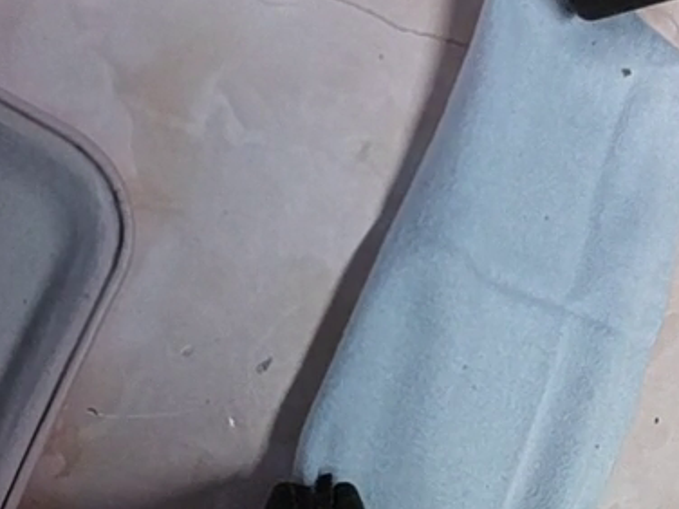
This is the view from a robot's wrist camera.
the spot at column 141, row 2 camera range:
3.8 inches
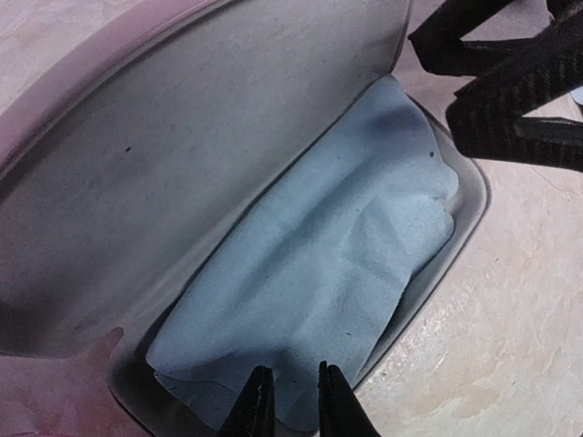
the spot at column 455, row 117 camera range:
2.7 inches
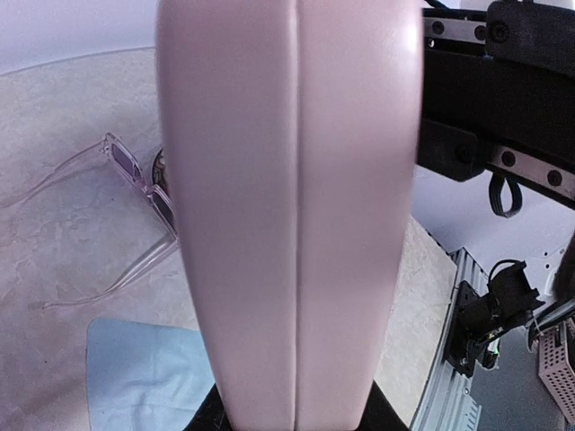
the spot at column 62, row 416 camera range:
6.3 inches
